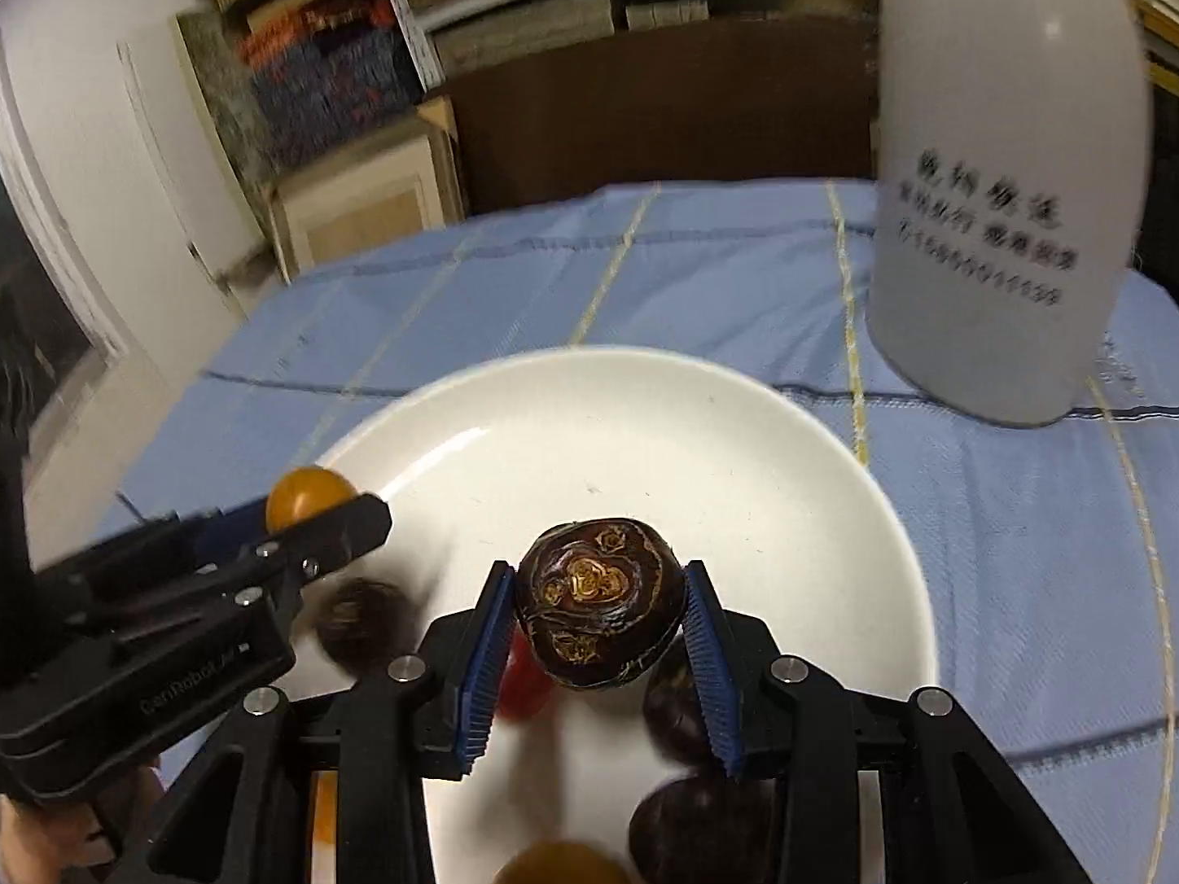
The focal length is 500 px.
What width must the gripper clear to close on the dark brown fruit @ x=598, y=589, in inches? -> The width across the dark brown fruit @ x=598, y=589 works out to 1.5 inches.
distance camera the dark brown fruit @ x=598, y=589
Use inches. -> Seen from the camera, the dark brown fruit @ x=598, y=589 lies at a depth of 4.1 inches.
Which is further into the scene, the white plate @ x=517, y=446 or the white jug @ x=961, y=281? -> Between the white plate @ x=517, y=446 and the white jug @ x=961, y=281, the object deeper in the scene is the white plate.
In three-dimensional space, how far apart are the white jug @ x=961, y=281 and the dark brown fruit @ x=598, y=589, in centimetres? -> The dark brown fruit @ x=598, y=589 lies at a distance from the white jug @ x=961, y=281 of about 18.4 centimetres.
